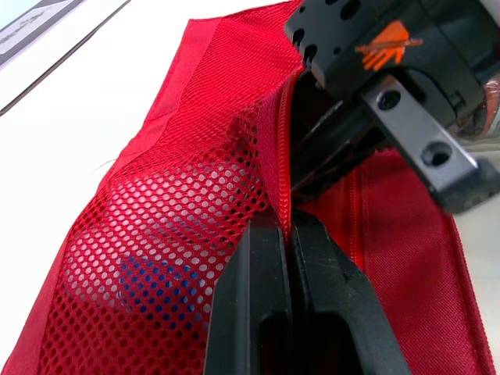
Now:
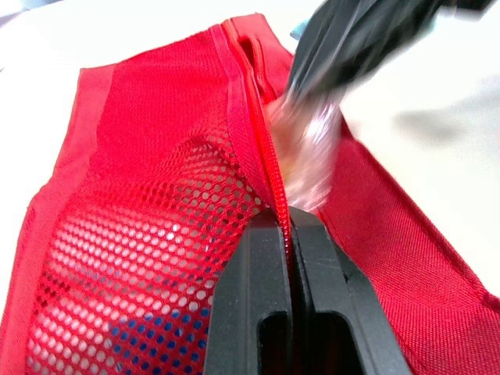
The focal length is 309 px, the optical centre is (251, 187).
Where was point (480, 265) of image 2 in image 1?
out of view
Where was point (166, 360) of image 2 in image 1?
on the gripper
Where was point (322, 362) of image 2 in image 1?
on the gripper
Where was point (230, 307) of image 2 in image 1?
on the gripper
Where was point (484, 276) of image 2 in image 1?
out of view
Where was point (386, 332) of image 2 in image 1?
on the gripper
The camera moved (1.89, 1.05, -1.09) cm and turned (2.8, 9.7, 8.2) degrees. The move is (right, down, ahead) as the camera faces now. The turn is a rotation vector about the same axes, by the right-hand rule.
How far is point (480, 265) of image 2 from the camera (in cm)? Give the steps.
Match in image 1: out of view, so can't triangulate
Depth by eye ≈ 10.6 cm
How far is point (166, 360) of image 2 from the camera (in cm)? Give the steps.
Match in image 1: it moves with the camera, so can't triangulate
Depth by eye ≈ 8.8 cm
